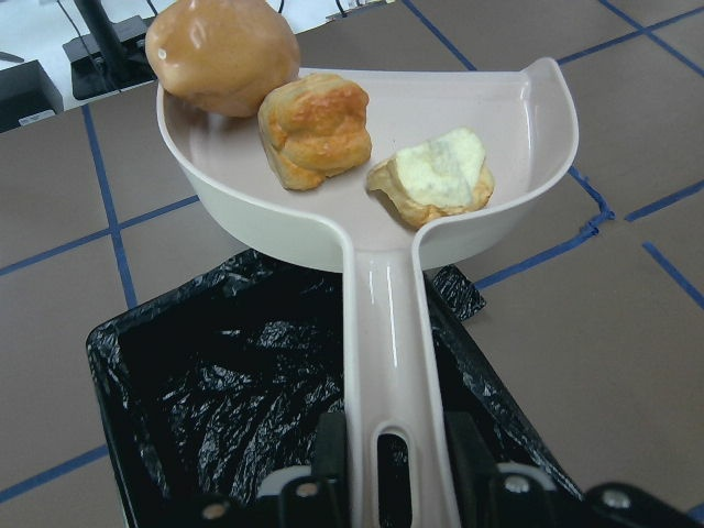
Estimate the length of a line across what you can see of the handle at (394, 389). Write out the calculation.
Real span ~ 2.7 cm
Endpoints: (344, 392), (437, 387)
Span in the image = sqrt((437 - 344)**2 + (392 - 387)**2) = 93 px
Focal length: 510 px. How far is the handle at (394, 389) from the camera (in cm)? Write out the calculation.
Distance = focal length * real span / span in the image = 510 * 2.7 / 93 = 14.8 cm
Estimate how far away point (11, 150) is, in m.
0.641
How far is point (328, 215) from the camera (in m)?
0.244
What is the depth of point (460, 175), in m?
0.229
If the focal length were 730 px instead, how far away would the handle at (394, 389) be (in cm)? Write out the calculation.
Distance = focal length * real span / span in the image = 730 * 2.7 / 93 = 21.2 cm
